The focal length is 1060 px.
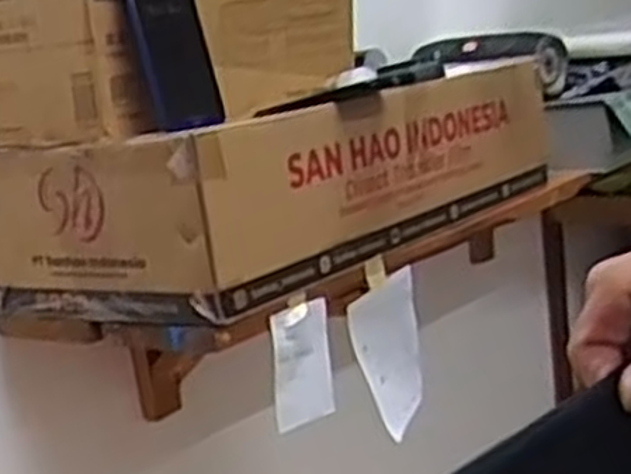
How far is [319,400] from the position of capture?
951 millimetres

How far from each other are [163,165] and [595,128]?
687 mm

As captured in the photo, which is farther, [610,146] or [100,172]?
[610,146]

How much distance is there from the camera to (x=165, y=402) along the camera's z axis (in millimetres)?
1201

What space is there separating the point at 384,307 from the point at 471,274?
2.564 ft

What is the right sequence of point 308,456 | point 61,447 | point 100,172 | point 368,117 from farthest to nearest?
point 61,447
point 308,456
point 368,117
point 100,172

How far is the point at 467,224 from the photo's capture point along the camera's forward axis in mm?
1131

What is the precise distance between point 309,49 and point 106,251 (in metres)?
0.321

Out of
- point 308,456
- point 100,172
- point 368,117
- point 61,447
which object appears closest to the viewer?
point 100,172

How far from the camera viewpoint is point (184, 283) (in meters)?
0.850

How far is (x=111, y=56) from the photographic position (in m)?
0.899

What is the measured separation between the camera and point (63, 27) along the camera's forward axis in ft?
2.977

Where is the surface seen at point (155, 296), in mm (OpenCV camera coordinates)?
(-133, 49, 877)

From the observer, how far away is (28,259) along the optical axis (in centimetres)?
95.7

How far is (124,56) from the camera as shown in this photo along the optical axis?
0.902m

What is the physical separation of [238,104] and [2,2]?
0.237 meters

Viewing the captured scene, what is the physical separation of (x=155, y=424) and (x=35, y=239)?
0.382 meters

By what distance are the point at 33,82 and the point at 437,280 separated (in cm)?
101.6

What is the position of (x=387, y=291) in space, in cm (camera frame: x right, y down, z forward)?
(7.0, 5.4, 104.5)

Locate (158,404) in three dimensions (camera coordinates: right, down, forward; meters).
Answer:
(-0.180, 0.191, 1.203)

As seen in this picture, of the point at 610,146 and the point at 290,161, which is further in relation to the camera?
the point at 610,146

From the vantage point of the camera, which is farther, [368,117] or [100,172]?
[368,117]

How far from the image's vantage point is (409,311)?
1.057 metres
